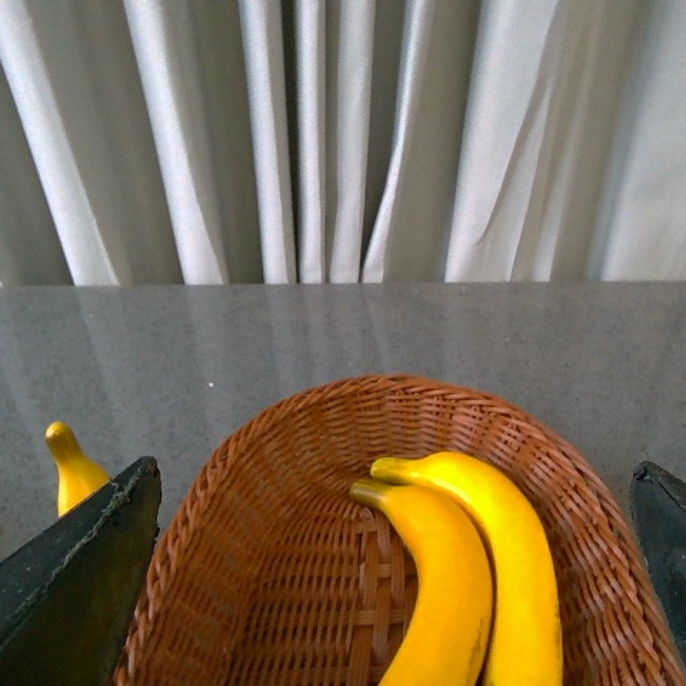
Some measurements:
Gripper needs to face the banana @ 445,642. What's the shift across and up/down? No need to be exact.
right: 36 millimeters and down: 174 millimeters

displacement to the wicker basket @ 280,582, fingertip origin, gripper axes
No need to be exact.
left: 48 millimeters, down: 216 millimeters and forward: 144 millimeters

The banana @ 445,642 is how far from the camera? No need to be exact.
257 millimeters

